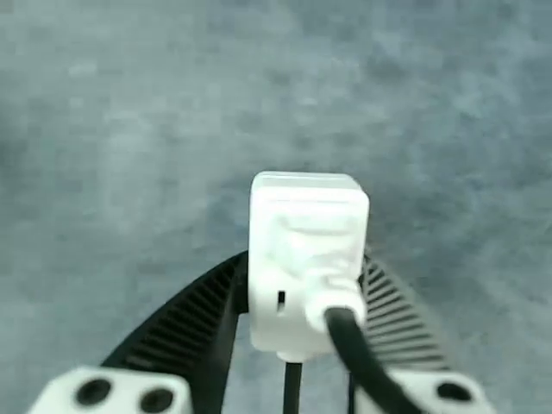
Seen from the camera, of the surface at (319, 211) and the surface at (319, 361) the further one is the surface at (319, 361).
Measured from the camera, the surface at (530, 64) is 4 inches away.
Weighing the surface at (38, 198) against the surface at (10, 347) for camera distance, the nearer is the surface at (38, 198).
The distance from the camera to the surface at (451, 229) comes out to 5 inches.
